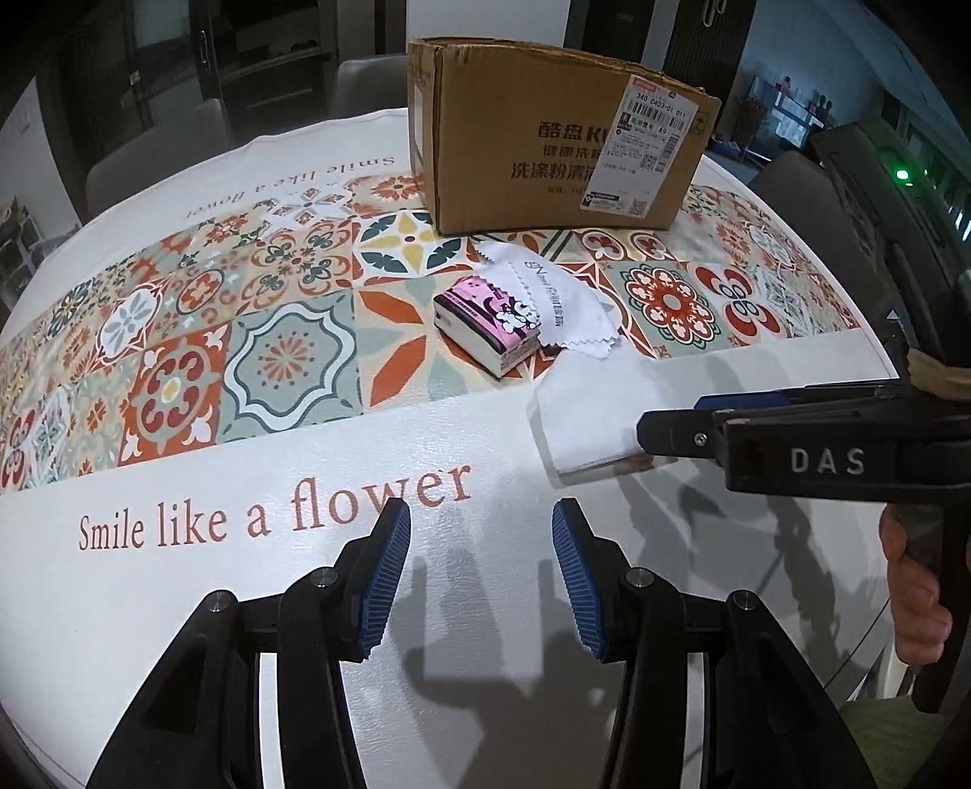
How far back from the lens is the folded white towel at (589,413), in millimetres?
174 millimetres from the camera.
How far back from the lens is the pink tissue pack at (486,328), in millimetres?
185 millimetres from the camera.
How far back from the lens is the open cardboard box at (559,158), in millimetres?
220 millimetres from the camera.
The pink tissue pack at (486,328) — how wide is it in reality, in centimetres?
Best guess: 4.0 centimetres.
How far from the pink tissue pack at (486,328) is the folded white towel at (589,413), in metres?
That's roughly 0.066 metres.
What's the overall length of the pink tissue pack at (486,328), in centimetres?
That's around 5.8 centimetres.
